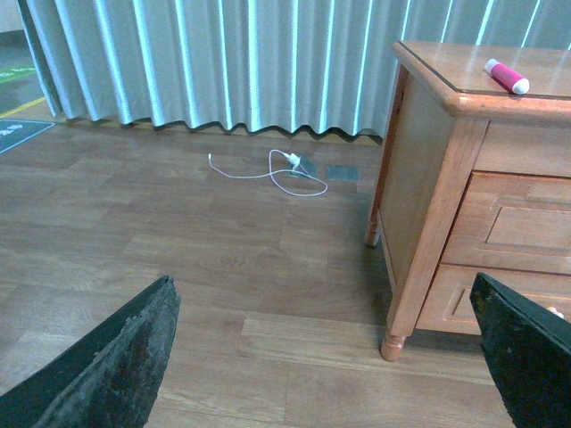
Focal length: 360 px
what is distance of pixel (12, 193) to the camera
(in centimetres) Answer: 114.7cm.
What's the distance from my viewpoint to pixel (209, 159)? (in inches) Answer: 55.8in.
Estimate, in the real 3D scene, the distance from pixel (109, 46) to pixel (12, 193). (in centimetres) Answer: 67.9cm.
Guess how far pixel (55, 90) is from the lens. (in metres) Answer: 1.579m.
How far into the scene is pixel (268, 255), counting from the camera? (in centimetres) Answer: 95.8cm.
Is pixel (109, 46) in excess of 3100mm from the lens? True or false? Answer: False.
